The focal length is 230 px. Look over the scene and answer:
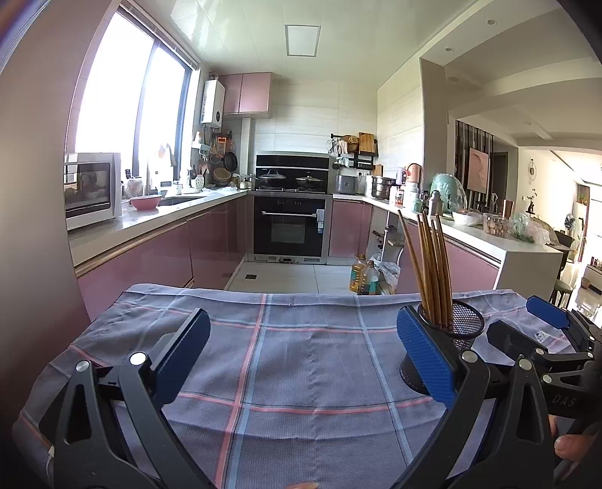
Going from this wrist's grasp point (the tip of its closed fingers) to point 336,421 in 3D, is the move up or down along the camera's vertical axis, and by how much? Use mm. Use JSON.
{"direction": "down", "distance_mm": 144}

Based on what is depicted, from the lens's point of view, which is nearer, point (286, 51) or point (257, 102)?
point (286, 51)

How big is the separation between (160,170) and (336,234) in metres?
1.791

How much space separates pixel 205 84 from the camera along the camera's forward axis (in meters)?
1.890

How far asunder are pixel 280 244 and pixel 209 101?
1.758 m

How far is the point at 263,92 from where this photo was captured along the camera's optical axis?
223.5cm

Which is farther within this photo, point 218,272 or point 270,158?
point 270,158

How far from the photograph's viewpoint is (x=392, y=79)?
1983 millimetres

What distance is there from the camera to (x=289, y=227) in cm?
241.3

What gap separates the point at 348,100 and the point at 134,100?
7.983ft

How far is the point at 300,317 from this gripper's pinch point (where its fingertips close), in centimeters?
24.4

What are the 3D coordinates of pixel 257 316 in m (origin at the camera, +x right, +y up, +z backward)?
(-0.074, -0.118, -0.357)

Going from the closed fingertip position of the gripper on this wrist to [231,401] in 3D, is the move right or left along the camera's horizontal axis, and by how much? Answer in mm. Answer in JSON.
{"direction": "left", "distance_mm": 75}

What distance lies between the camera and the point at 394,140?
2158 mm

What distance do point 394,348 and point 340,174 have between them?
2688 millimetres

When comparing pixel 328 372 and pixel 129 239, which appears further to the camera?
pixel 129 239

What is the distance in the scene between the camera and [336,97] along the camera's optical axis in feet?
8.219

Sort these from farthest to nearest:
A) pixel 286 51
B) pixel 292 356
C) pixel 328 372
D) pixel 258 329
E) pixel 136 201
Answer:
pixel 286 51 > pixel 136 201 > pixel 258 329 > pixel 292 356 > pixel 328 372

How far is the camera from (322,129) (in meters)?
2.625

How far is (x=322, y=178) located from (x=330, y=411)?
262.4 cm

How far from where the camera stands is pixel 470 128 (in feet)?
8.612

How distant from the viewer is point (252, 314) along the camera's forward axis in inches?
14.20

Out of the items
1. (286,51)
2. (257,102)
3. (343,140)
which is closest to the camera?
(286,51)

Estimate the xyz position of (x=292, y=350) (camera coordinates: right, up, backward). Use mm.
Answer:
(-15, -142, -288)

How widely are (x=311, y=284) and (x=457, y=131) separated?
10.355ft

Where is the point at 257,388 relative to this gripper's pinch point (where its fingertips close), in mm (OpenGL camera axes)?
(-50, -127, -88)

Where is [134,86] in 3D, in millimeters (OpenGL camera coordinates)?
(-1196, 1119, -1018)
